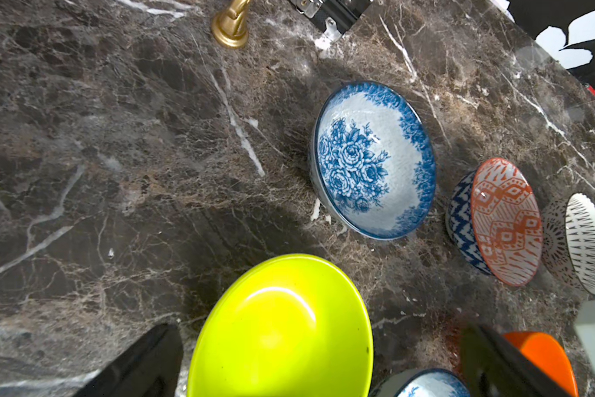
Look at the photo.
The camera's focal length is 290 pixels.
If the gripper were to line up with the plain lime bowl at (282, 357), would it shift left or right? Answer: left
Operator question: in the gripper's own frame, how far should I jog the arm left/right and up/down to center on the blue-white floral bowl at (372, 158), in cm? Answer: right 4.9 / down 2.5
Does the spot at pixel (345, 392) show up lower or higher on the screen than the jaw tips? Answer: Lower
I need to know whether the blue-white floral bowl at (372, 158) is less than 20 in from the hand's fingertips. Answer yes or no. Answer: Yes
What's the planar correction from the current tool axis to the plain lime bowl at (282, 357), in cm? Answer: left 2.6 / down 11.3
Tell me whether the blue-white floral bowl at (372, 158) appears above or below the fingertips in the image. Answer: Above
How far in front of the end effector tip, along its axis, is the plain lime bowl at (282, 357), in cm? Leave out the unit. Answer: 6.6
